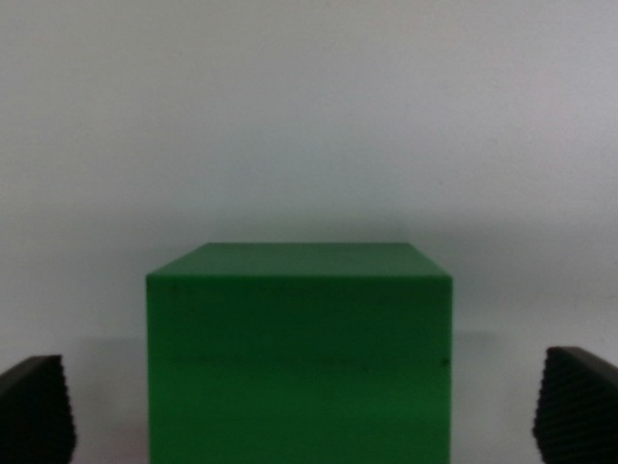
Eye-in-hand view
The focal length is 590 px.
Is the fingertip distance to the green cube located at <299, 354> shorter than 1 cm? No
